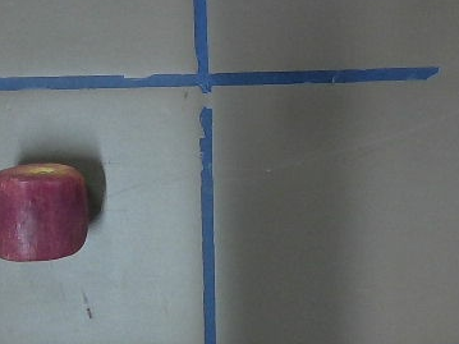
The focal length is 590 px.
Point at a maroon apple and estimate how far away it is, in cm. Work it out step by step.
Pixel: (38, 200)
Edges: (37, 164), (37, 260)
Apparent size = 260 - 164 = 96 px
Real size ≈ 7.1 cm
Depth = focal length × real size / apparent size = 590 × 7.1 / 96 = 43.6 cm
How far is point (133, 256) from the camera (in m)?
0.498
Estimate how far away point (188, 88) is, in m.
0.469
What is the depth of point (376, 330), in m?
0.512
